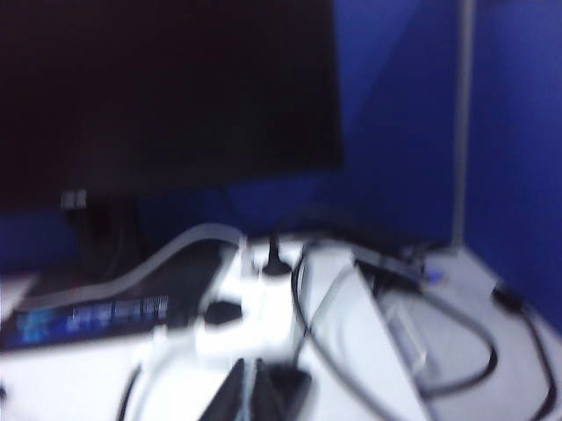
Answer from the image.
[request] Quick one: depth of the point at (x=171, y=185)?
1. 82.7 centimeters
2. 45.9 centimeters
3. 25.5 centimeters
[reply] 2
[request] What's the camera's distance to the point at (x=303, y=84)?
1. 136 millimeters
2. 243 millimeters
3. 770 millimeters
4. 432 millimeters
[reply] 4
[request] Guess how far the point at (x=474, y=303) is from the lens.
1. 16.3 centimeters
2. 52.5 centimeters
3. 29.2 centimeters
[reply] 2
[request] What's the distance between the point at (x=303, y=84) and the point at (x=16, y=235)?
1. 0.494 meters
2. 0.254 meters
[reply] 1
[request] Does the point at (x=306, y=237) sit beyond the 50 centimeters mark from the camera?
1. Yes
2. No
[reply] 1
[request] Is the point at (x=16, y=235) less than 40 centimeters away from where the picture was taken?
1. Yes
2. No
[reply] 2
